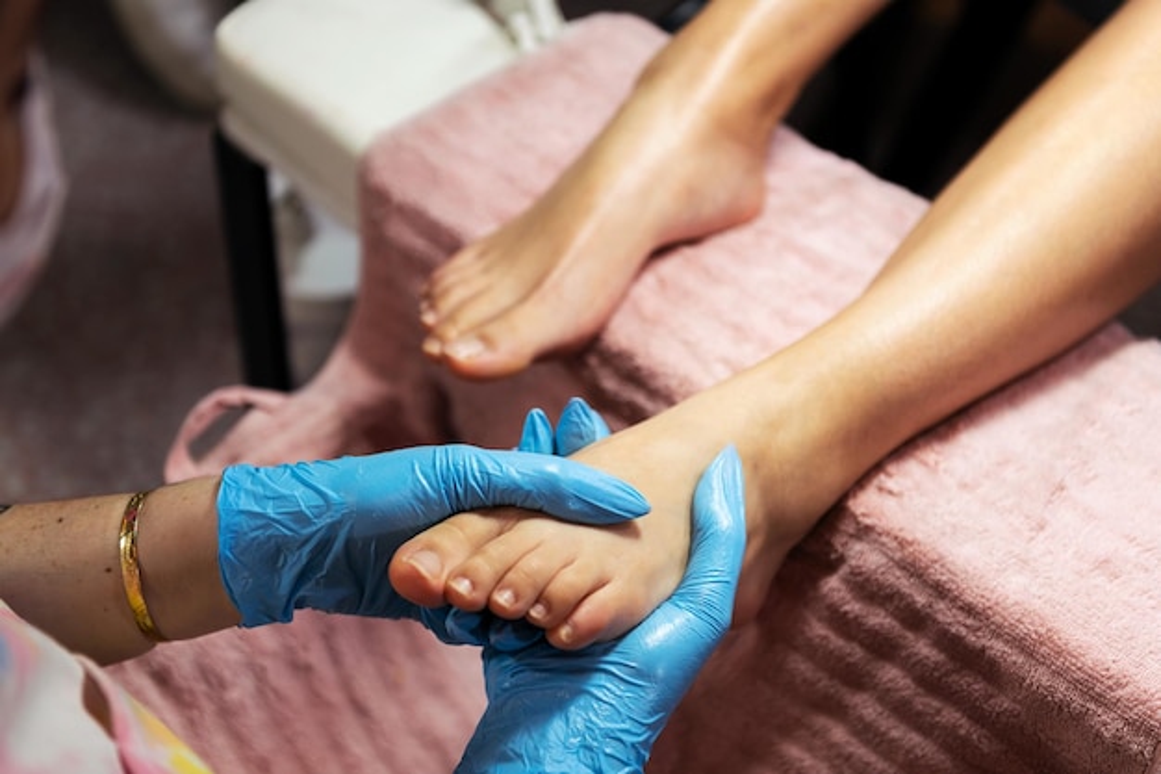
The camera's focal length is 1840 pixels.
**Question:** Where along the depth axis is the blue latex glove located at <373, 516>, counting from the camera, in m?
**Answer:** About 0.730 metres.

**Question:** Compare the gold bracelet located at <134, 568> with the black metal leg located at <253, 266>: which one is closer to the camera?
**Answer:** The gold bracelet.

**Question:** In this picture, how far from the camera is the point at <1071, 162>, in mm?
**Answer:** About 812 millimetres.

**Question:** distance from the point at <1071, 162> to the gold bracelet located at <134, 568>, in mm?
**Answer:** About 438 millimetres.

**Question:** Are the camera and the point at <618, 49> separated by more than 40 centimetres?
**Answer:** Yes.

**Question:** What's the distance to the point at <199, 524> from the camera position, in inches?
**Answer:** About 29.3 inches.

